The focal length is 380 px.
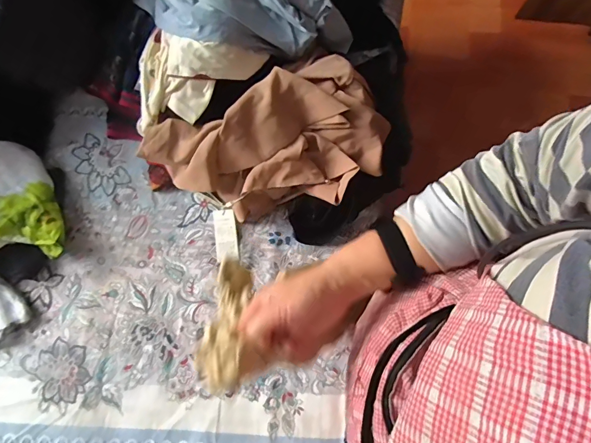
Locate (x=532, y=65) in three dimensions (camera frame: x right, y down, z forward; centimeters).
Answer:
(89.4, -59.0, 141.7)

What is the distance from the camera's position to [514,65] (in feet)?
4.68

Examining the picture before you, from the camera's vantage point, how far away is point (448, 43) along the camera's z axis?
144.1 cm

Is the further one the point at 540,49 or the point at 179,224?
the point at 540,49

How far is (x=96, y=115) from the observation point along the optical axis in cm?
74.5

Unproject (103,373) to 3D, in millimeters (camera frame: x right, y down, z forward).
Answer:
(-334, 265, 654)

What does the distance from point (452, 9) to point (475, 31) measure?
0.12 metres

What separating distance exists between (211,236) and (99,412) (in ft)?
1.15

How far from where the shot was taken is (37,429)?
63.2cm

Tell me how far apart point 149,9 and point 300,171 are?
383 mm

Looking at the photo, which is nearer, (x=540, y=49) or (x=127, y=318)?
(x=127, y=318)

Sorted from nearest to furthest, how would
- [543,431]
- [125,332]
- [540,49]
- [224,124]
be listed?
[543,431] → [224,124] → [125,332] → [540,49]

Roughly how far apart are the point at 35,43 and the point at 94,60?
0.313 feet

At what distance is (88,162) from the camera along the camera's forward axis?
28.73 inches

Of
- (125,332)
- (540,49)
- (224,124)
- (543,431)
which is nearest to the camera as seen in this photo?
(543,431)

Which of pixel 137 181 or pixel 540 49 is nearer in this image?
pixel 137 181

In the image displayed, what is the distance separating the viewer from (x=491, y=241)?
0.34 meters

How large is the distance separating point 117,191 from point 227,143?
26.9 cm

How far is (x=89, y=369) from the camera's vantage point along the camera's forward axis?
65.4 centimetres

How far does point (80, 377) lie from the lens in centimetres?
65.0

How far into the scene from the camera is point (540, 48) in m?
1.40

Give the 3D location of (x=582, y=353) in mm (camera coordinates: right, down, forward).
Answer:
(123, 57, 161)

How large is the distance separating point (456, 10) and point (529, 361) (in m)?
1.55
